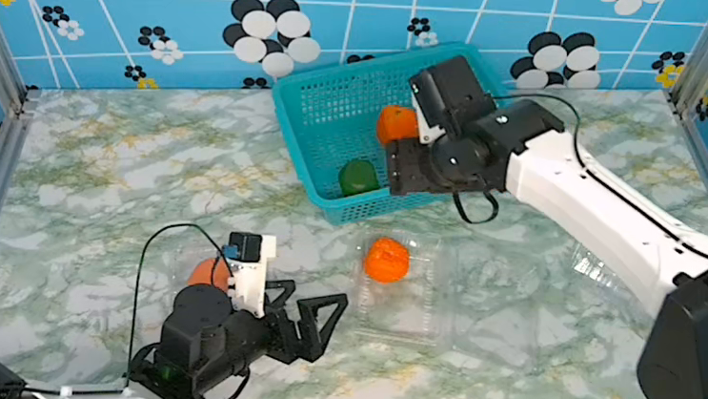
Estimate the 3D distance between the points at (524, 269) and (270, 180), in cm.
40.5
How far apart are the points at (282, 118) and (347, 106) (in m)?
0.155
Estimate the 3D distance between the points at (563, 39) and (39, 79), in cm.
91.4
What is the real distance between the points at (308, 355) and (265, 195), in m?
0.368
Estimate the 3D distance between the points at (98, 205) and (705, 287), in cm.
84.4
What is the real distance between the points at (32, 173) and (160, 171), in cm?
20.6
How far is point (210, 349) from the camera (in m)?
0.696
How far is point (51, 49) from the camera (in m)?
1.202
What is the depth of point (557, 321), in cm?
95.9
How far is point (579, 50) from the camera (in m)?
1.205
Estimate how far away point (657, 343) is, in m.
0.521
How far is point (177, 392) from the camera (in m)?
0.698
